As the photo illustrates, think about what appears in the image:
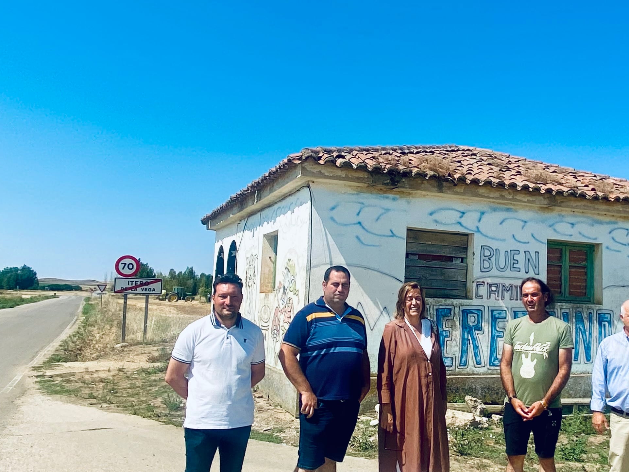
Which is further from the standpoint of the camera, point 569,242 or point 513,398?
point 569,242

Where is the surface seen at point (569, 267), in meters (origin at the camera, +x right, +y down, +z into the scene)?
(4.32, 0.54, 10.63)

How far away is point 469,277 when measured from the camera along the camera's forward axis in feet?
33.2

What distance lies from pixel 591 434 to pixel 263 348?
19.7ft

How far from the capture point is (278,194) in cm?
1124

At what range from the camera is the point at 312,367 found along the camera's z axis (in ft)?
14.2

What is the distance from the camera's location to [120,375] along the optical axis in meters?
13.6

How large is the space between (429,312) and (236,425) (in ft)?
19.9

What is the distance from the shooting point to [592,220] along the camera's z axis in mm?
10658

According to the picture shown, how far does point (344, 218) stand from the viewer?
9655 millimetres

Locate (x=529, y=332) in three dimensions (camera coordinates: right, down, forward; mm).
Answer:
(1575, 714, 4645)

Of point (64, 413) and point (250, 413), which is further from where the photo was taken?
point (64, 413)

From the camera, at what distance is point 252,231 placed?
1353cm

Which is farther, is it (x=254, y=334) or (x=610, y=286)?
(x=610, y=286)

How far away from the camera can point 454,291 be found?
10116 mm

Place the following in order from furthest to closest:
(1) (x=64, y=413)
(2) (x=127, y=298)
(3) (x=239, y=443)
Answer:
(2) (x=127, y=298) → (1) (x=64, y=413) → (3) (x=239, y=443)

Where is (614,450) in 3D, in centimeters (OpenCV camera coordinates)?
(220, 158, 453)

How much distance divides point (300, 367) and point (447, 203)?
6.22 meters

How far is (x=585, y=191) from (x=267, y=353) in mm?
6406

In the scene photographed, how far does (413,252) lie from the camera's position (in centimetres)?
1003

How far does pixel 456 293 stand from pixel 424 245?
0.92 metres

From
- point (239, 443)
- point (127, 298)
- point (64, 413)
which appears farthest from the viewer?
point (127, 298)

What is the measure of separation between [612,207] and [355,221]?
15.1ft
